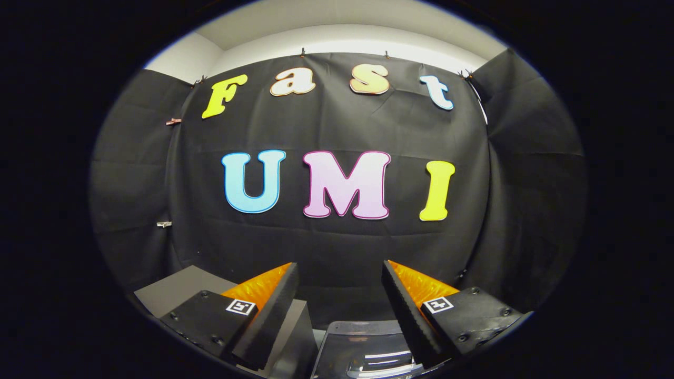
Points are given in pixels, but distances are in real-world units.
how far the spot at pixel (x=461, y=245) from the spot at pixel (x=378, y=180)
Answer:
about 57.2 centimeters
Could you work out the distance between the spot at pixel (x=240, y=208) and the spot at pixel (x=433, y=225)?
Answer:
about 86.3 centimeters
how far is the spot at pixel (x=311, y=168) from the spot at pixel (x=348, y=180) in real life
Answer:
about 15.4 centimeters
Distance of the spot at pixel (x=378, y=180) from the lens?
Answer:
about 66.3 centimeters
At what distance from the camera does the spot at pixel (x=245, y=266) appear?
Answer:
about 68.9 centimeters
